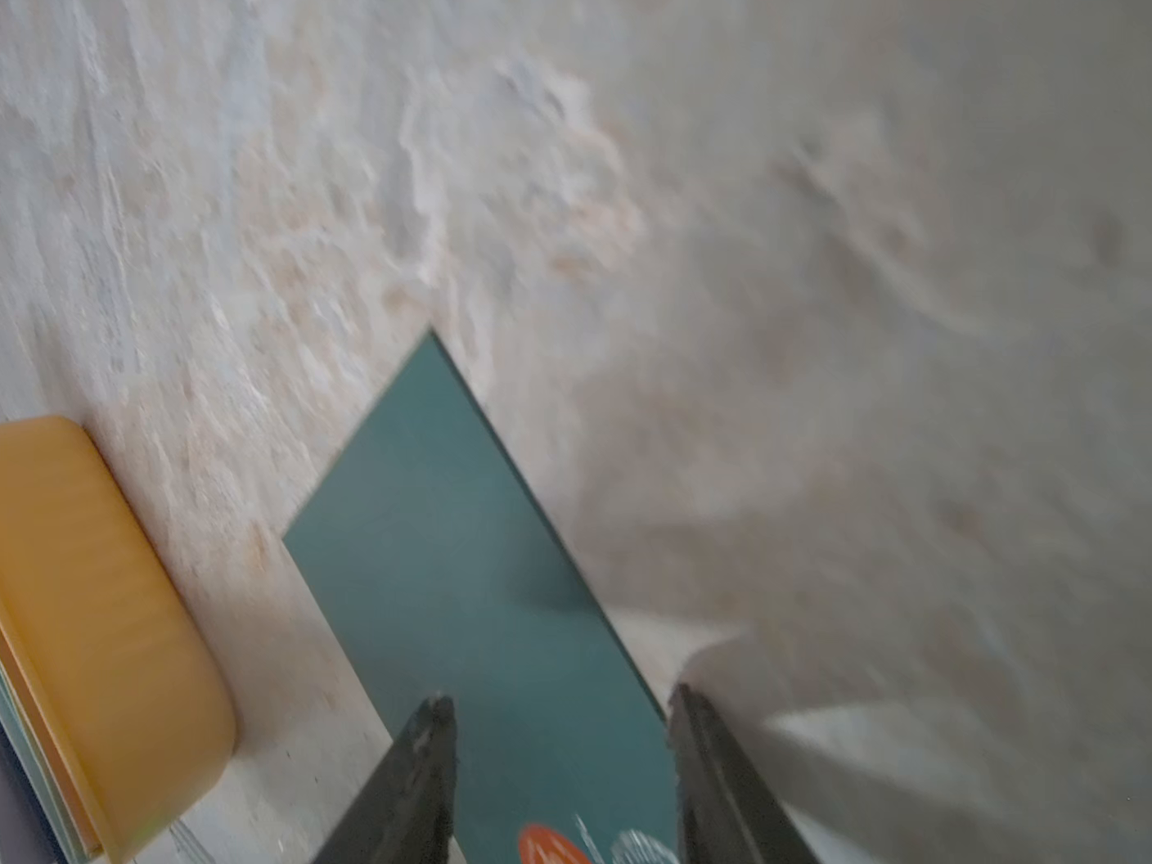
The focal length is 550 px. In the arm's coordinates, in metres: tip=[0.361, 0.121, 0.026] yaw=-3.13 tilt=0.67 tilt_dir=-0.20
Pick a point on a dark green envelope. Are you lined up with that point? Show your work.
Dark green envelope: at (461, 609)
Spot straight below the gripper: (607, 667)
Error right in the picture ≈ -0.040 m
Error up in the picture ≈ -0.007 m (measured parallel to the ground, though from here the point appears above the landing spot)
Picture right, in the arm's axes = (cos(yaw), sin(yaw)) = (cos(-3.13), sin(-3.13)) = (-1.000, -0.012)
Picture up, in the arm's axes = (-sin(yaw), cos(yaw)) = (0.012, -1.000)
Move = error right * picture right + error up * picture up = -0.040 * (-1.000, -0.012) + (-0.007) * (0.012, -1.000) = (0.040, 0.007) m
Target = tip + move = (0.361, 0.121) + (0.040, 0.007) = (0.401, 0.128) m
Distance to move = sqrt(0.040^2 + 0.007^2) = 0.041 m
Lined up (within 0.02 m)? 0.041 >= 0.02, so no
